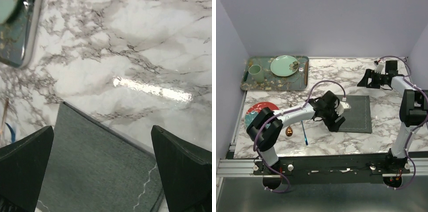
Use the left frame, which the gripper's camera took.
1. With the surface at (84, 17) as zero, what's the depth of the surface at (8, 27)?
About 18.3 cm further away.
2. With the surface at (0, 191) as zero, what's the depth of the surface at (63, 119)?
About 28.2 cm further away.
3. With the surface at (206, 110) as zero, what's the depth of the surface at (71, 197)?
About 13.5 cm further away.
